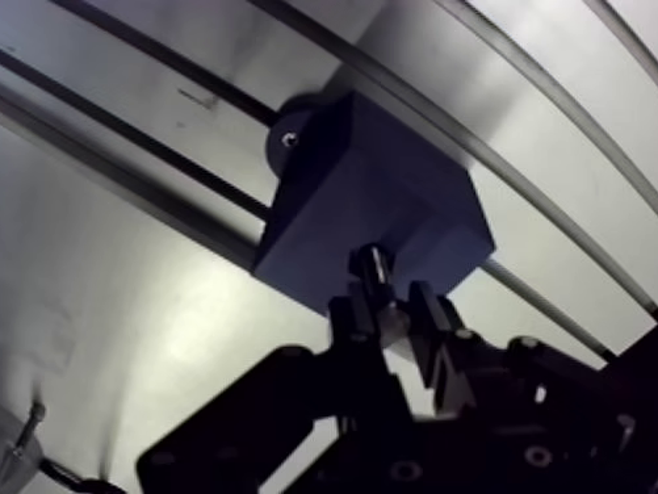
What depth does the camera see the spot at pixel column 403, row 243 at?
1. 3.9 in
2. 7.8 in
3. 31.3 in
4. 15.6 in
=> 2. 7.8 in
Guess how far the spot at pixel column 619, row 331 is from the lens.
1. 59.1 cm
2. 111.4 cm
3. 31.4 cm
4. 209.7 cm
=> 3. 31.4 cm
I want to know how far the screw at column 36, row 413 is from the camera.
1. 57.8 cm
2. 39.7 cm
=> 2. 39.7 cm
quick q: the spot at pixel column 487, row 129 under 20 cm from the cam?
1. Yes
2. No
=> 2. No
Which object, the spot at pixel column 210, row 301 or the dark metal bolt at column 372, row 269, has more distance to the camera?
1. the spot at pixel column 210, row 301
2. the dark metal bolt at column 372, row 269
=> 1. the spot at pixel column 210, row 301
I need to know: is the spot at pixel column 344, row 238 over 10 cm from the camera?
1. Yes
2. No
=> 1. Yes
